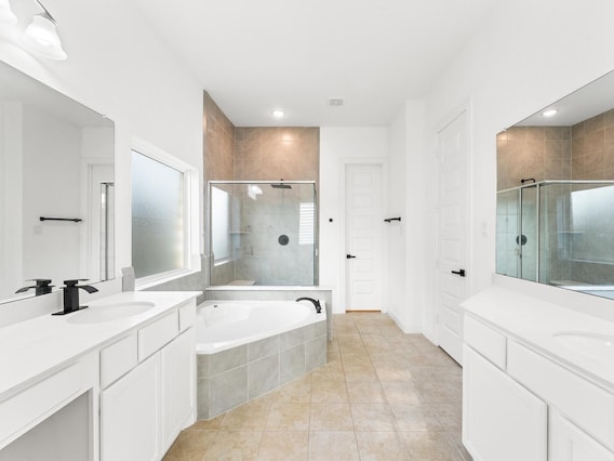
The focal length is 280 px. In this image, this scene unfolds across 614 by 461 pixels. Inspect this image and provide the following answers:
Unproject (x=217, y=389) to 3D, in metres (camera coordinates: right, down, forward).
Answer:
(-0.61, 1.08, 1.94)

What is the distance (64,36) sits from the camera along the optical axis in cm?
148

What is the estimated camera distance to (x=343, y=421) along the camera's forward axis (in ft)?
6.00

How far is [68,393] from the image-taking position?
0.94 m

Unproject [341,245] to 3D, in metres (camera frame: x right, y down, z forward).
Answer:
(0.52, 0.22, 4.19)

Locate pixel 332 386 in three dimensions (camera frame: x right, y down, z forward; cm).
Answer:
(21, 126, 223)

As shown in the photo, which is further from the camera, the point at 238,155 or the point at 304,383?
the point at 238,155

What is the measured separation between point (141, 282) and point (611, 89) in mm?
2996

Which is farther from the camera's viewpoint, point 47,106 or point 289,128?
point 289,128

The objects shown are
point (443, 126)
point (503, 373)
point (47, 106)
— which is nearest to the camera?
point (503, 373)

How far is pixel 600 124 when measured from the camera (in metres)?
1.19

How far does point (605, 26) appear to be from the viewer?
1168 mm

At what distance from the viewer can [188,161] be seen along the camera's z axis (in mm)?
2871

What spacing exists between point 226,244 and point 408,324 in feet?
8.12

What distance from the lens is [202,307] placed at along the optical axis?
298cm

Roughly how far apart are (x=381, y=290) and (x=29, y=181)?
4.01 meters

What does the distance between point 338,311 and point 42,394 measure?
3.66m

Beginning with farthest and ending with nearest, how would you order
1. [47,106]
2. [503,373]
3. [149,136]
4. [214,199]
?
1. [214,199]
2. [149,136]
3. [47,106]
4. [503,373]

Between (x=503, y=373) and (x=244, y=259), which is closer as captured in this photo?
(x=503, y=373)

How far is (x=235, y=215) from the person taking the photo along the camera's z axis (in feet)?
12.1

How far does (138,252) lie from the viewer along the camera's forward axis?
7.50 ft

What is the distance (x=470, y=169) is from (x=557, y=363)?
5.78ft

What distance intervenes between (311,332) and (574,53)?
2.50 m
